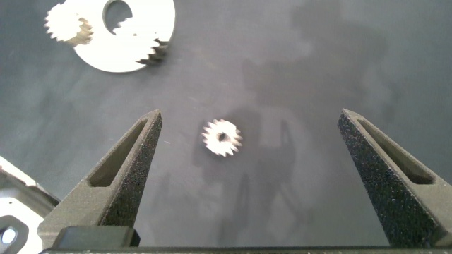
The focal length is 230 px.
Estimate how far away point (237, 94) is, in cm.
29.8
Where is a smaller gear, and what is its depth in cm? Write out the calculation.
Location: (222, 136)
Edges: (205, 127), (236, 146)
Size in pixels = √((236 − 205)² + (146 − 127)²) = 36 px
True size ≈ 4.6 cm
Distance from the camera = focal length × true size ÷ size in pixels = 230 × 4.6 ÷ 36 = 29.4 cm
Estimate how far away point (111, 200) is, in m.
0.07
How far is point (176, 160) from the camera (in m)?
0.31
